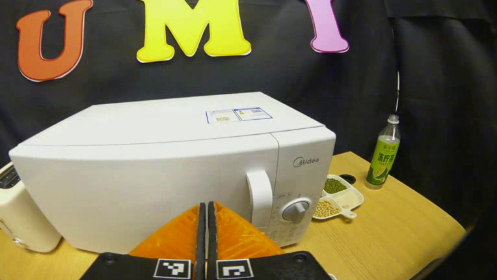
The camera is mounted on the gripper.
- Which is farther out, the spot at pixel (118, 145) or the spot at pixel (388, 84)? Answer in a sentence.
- For the spot at pixel (118, 145) versus the spot at pixel (388, 84), the deeper object is the spot at pixel (388, 84).
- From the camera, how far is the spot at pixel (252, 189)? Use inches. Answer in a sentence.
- Measured from the camera, the spot at pixel (252, 189) is 7.2 inches away.
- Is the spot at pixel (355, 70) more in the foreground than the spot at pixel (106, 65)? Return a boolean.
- false
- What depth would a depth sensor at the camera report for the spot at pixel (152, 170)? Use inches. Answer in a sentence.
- In camera coordinates, the spot at pixel (152, 170) has a depth of 6.7 inches.
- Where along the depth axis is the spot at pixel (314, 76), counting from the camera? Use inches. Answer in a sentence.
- The range from the camera to the spot at pixel (314, 76) is 25.6 inches.
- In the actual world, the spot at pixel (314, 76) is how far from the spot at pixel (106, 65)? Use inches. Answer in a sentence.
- The distance from the spot at pixel (314, 76) to the spot at pixel (106, 65) is 25.6 inches.
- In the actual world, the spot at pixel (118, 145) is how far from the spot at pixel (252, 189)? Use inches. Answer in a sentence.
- The distance from the spot at pixel (118, 145) to the spot at pixel (252, 189) is 5.3 inches.
